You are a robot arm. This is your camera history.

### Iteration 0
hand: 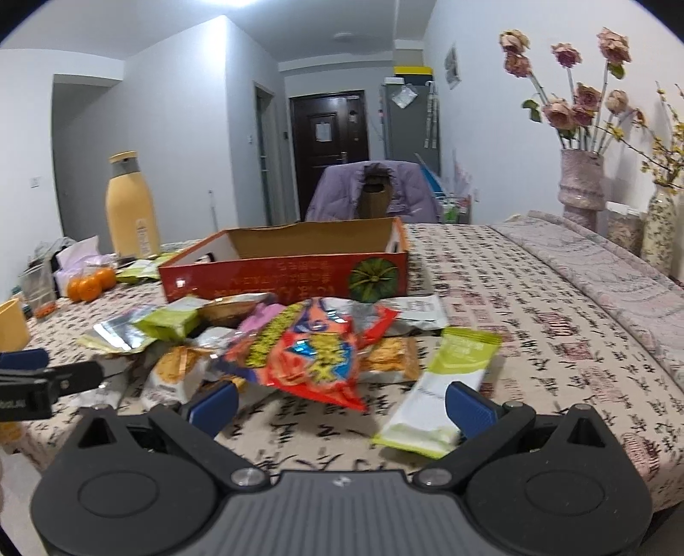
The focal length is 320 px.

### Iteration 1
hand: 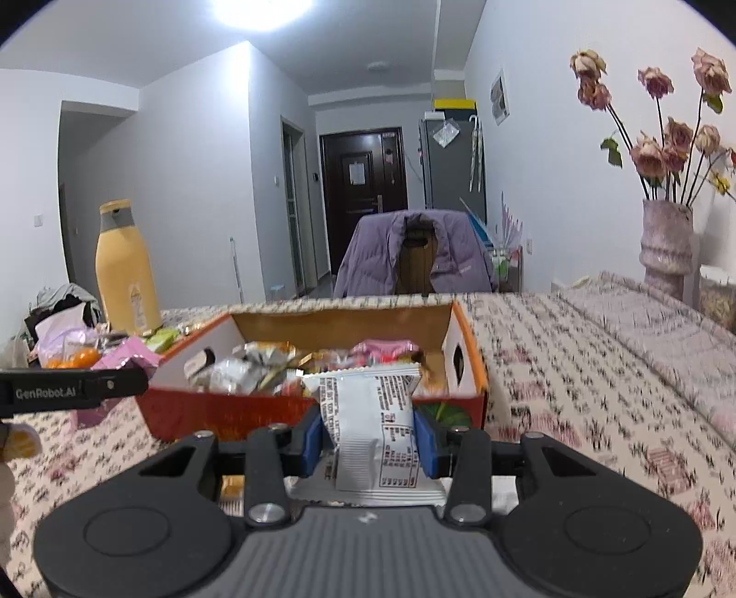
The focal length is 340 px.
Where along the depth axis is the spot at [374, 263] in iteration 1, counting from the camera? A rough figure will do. Estimated at 1.24 metres.
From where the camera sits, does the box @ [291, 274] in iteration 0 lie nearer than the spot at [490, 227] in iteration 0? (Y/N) Y
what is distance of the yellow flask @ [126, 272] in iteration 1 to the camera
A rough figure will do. I'd say 0.58 metres.
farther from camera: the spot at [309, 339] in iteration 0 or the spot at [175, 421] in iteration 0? The spot at [309, 339] in iteration 0, I'd say.
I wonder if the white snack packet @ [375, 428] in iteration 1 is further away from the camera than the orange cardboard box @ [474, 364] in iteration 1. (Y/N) N
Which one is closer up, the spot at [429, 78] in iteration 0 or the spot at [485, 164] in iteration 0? The spot at [485, 164] in iteration 0, I think.
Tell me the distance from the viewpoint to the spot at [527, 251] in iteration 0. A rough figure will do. I'd estimate 0.55 metres.
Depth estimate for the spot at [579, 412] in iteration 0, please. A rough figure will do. About 0.07 metres.
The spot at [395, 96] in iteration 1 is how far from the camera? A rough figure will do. Around 3.79 metres.
